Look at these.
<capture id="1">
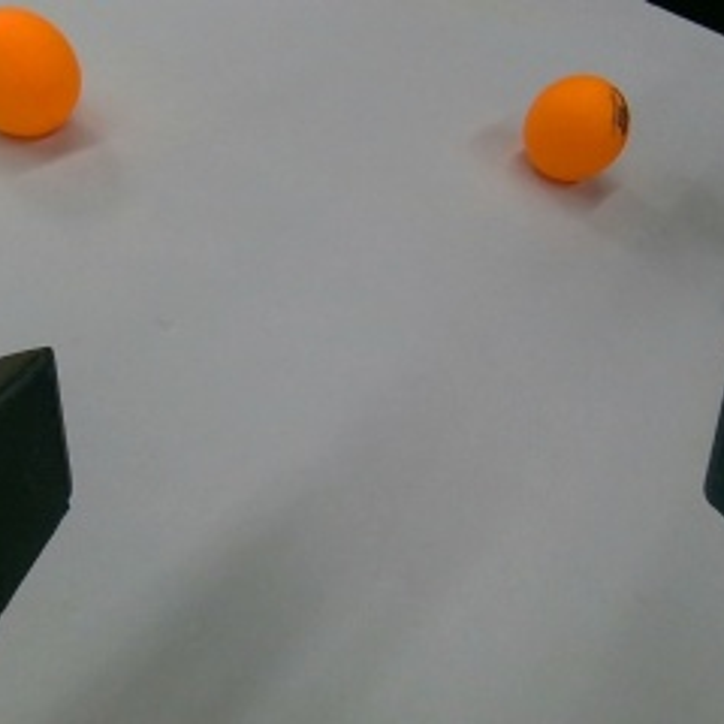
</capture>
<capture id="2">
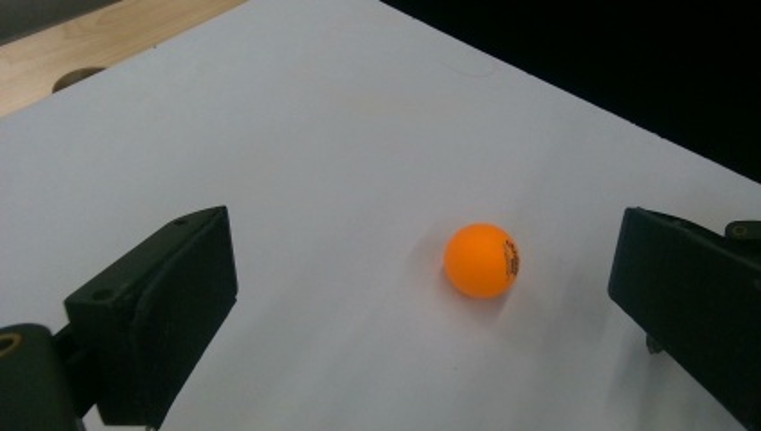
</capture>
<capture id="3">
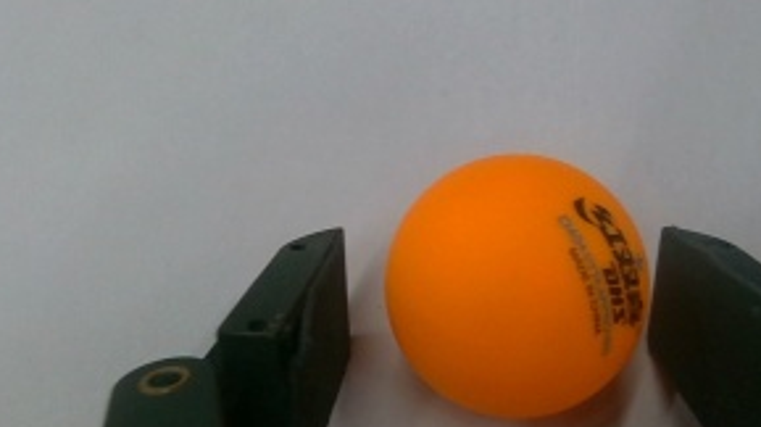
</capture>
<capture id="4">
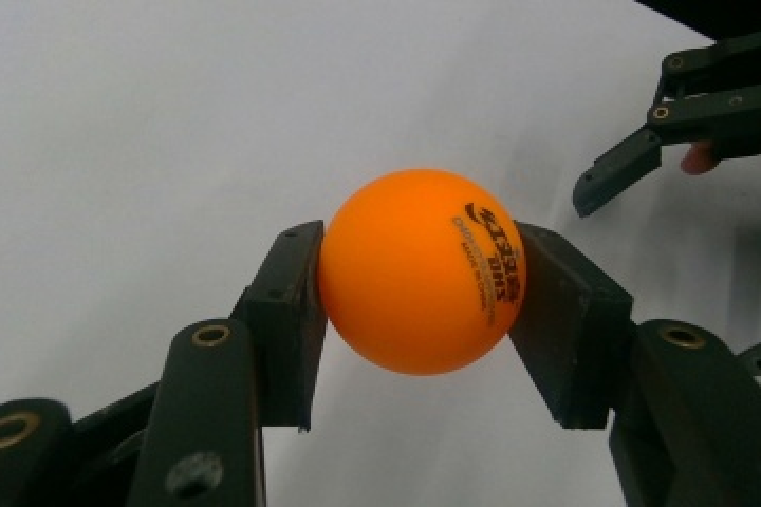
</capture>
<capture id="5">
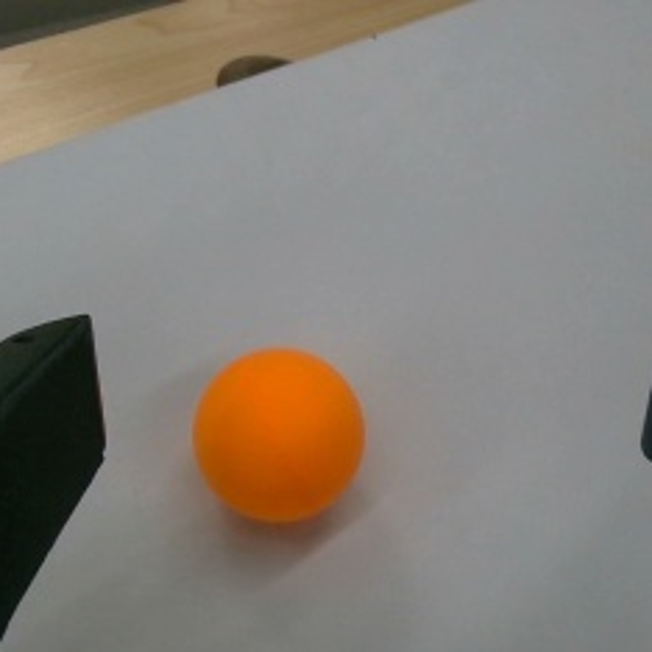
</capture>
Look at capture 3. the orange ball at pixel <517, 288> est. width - 36 mm.
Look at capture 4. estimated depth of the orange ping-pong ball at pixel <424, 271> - 82 mm.
